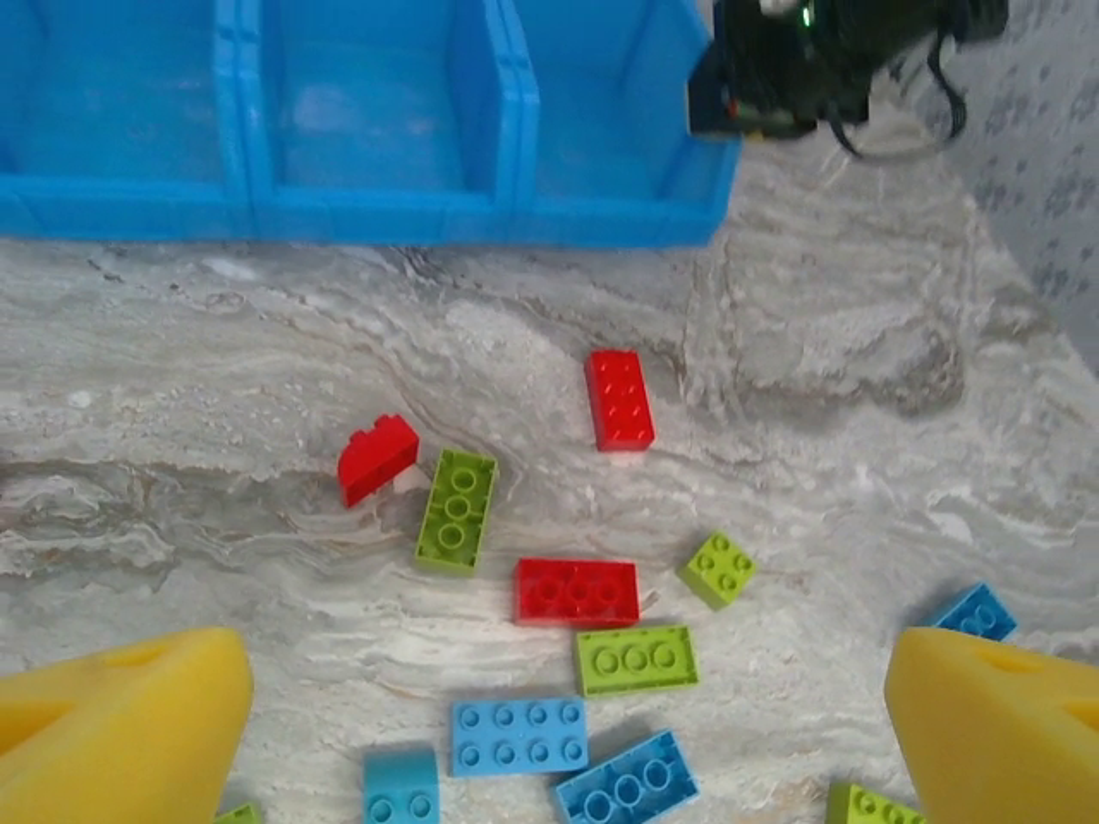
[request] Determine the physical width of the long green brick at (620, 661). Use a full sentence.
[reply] A grasp on the long green brick at (620, 661) requires a jaw opening of about 31 mm.
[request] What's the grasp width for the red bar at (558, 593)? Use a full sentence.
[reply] The physical width of the red bar at (558, 593) comes out to 34 mm.
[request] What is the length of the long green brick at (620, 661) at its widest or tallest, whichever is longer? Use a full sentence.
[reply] In the real world, the longest dimension of the long green brick at (620, 661) is about 64 mm.
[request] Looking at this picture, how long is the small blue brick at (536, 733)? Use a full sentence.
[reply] Lengthwise, the small blue brick at (536, 733) comes in at around 63 mm.
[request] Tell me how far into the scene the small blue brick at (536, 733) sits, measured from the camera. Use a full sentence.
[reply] From the lens, the small blue brick at (536, 733) is about 315 mm away.
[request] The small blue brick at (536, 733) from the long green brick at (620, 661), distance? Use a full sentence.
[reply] The distance of the small blue brick at (536, 733) from the long green brick at (620, 661) is about 59 mm.
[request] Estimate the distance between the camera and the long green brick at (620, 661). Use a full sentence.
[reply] The photo places the long green brick at (620, 661) at a depth of 349 mm.
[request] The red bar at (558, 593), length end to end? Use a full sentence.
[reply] The estimated length of the red bar at (558, 593) is 65 mm.
